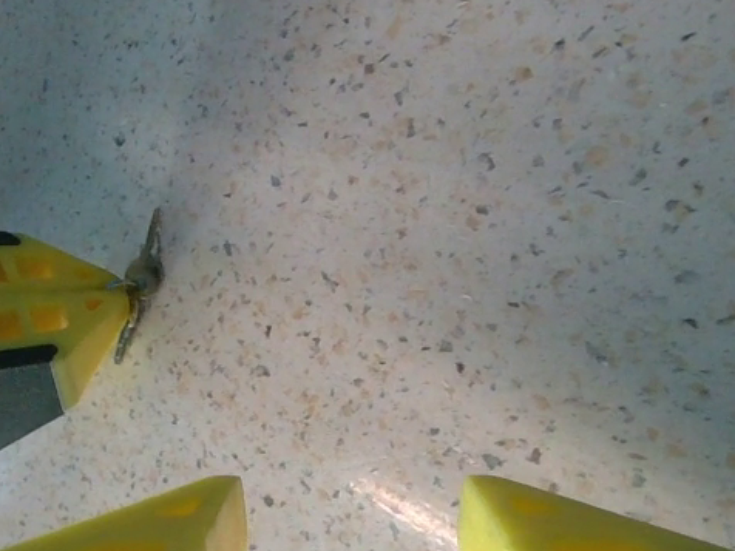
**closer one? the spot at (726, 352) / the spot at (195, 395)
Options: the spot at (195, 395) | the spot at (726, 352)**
the spot at (726, 352)

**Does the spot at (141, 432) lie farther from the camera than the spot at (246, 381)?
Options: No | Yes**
Yes

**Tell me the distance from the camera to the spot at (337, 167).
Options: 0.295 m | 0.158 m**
0.158 m

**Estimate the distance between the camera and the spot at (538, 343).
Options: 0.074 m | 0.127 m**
0.127 m

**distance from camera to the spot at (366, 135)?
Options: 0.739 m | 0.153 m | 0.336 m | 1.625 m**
0.153 m

